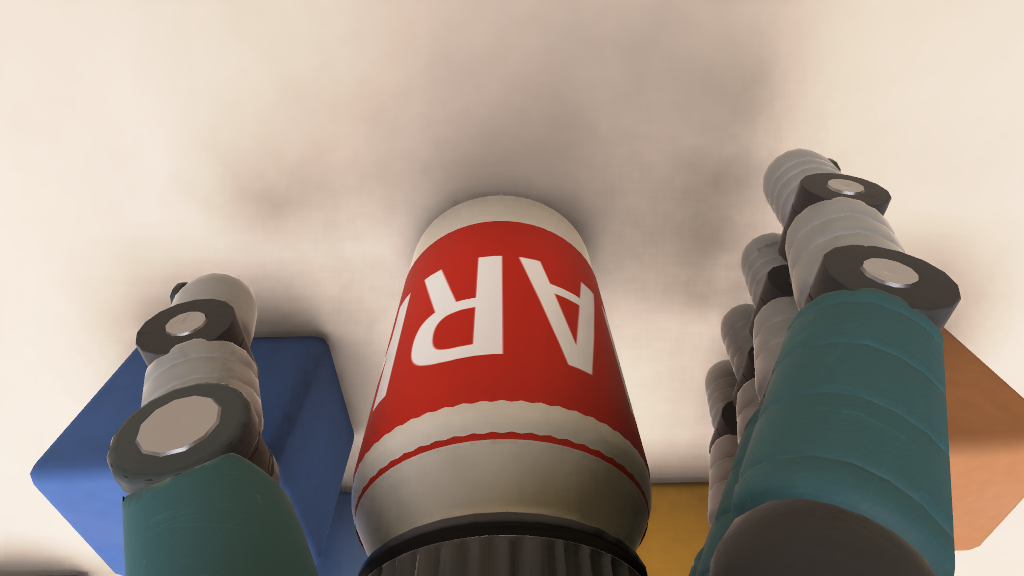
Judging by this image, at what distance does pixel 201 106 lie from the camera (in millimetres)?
142

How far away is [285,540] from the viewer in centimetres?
7.9

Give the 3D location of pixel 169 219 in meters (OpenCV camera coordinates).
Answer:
(-0.109, -0.022, 0.162)

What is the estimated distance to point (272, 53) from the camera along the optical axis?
135mm

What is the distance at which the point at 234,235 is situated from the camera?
0.17m

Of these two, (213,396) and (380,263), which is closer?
(213,396)

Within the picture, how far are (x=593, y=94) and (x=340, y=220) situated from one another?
87 millimetres

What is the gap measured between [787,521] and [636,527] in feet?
0.17

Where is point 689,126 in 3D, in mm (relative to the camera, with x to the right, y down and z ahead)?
(52, -47, 148)

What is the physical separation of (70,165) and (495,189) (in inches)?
4.97

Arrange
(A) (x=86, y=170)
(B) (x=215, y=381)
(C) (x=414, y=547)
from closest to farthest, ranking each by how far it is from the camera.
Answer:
(C) (x=414, y=547), (B) (x=215, y=381), (A) (x=86, y=170)

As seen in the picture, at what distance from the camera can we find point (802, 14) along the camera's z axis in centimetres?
13.2

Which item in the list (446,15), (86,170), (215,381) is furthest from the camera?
(86,170)

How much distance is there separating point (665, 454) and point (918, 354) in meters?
0.19

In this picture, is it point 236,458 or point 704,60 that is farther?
point 704,60

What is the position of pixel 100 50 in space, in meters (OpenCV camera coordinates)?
(-0.108, -0.062, 0.134)

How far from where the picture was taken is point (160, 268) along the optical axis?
6.79 inches

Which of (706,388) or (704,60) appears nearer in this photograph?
(704,60)

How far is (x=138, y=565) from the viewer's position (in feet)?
0.24

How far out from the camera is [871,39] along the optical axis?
136 millimetres

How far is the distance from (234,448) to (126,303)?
12.8 centimetres

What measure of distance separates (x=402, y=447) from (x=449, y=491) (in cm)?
1.2

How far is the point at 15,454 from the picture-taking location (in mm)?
226
